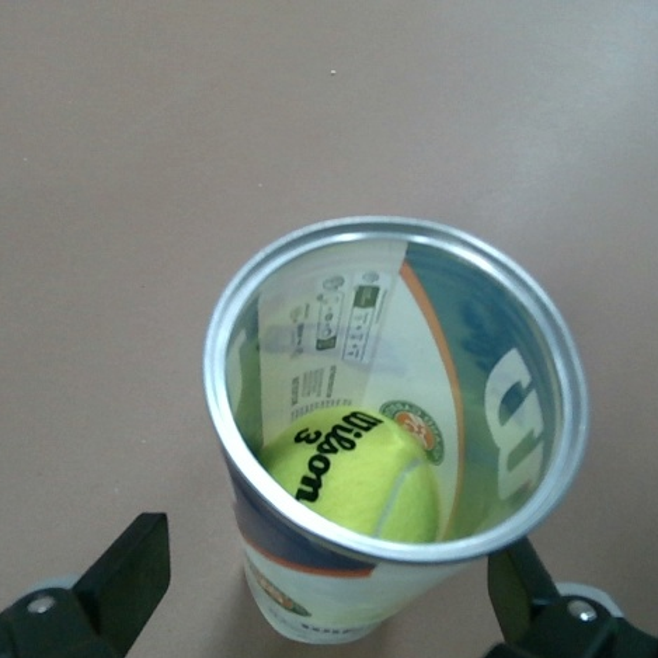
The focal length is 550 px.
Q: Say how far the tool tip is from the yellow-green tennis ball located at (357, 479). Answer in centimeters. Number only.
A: 2.2
